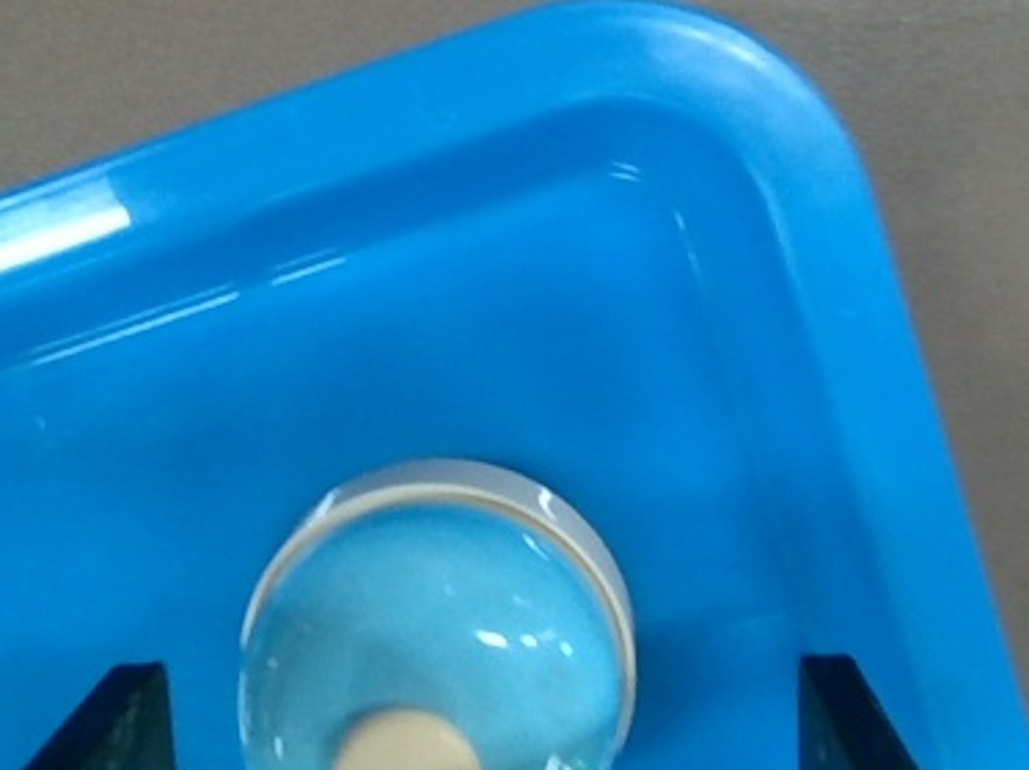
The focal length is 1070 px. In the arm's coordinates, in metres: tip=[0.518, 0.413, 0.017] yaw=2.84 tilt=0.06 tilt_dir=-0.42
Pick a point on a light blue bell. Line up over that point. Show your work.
Light blue bell: pixel (436, 672)
Going straight down, the gripper lands at: (483, 677)
Error right in the image ~ -0.004 m
Error up in the image ~ 0.009 m
Image right, in the arm's axes = (cos(yaw), sin(yaw)) = (cos(2.84), sin(2.84)) = (-0.955, 0.297)
Image up, in the arm's axes = (-sin(yaw), cos(yaw)) = (-0.297, -0.955)
Move = error right * image right + error up * image up = -0.004 * (-0.955, 0.297) + 0.009 * (-0.297, -0.955) = (0.001, -0.010) m
Target = tip + move = (0.518, 0.413) + (0.001, -0.010) = (0.519, 0.403) m
Distance to move = sqrt(0.001**2 + (-0.010)**2) = 0.010 m
Lined up before the move (within 0.02 m)? 0.010 < 0.02, so yes
